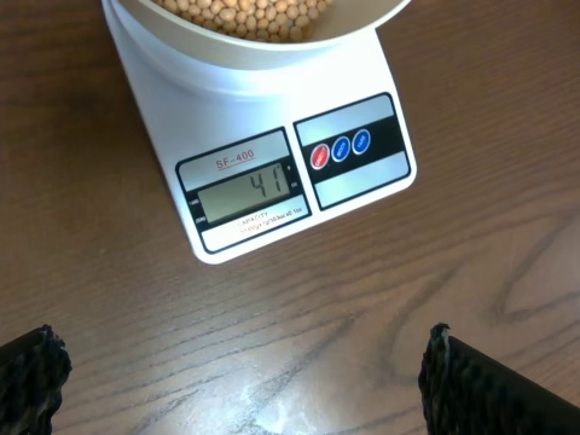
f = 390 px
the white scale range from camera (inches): 9.0
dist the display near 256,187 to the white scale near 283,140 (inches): 1.2
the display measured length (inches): 2.0
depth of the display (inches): 8.9
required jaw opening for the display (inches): 0.8
